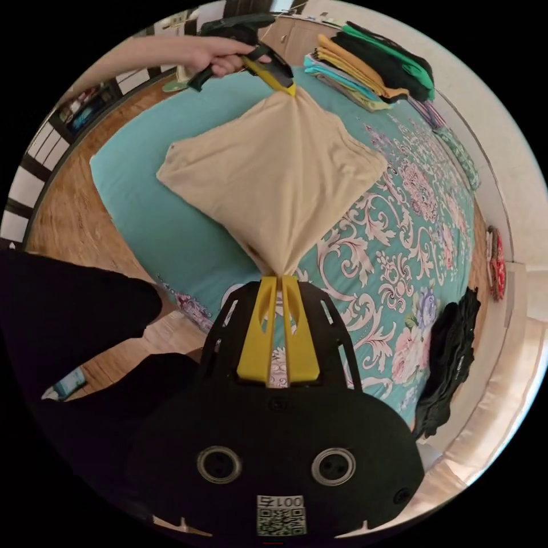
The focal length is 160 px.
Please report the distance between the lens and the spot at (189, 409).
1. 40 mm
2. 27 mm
1.
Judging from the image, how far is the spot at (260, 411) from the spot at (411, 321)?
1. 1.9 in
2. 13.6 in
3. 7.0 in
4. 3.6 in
2.
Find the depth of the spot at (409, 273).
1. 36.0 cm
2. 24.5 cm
2.
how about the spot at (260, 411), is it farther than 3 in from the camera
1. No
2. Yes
1.
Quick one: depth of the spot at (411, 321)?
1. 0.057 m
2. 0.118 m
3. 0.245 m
3.
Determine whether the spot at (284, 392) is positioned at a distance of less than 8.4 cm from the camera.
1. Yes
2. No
1.
